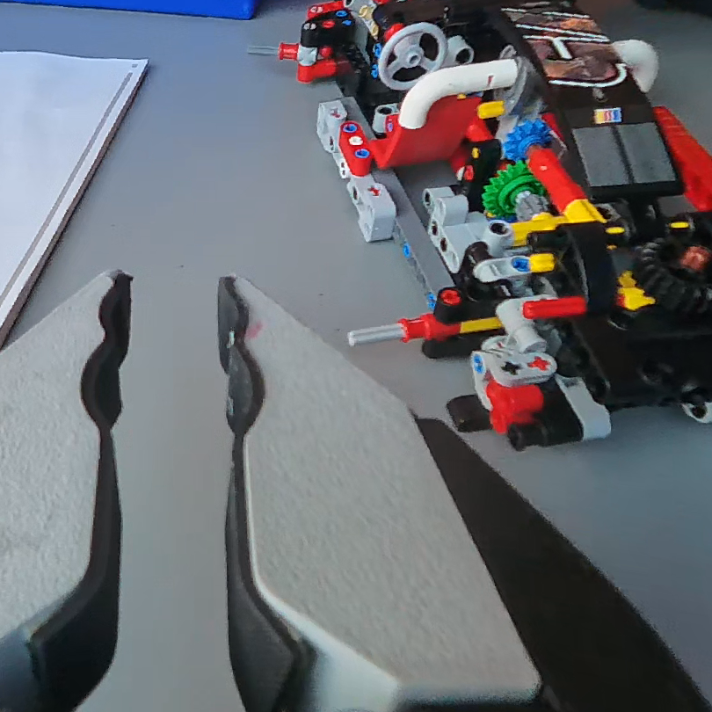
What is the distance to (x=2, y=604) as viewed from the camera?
0.064 m

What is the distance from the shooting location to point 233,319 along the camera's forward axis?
0.122 m

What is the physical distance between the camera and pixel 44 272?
0.237 m

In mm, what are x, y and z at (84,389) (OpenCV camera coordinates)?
(-39, 5, 93)

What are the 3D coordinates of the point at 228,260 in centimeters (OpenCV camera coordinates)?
(-4.9, -3.5, 25.1)

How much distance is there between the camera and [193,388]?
8.41 inches

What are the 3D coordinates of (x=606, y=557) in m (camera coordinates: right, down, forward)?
(0.057, 0.050, 0.199)

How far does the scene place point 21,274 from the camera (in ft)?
0.749

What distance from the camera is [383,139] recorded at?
0.254 m

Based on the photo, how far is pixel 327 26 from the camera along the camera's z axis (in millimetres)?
302

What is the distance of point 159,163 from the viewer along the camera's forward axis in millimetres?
282

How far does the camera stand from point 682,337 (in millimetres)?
184
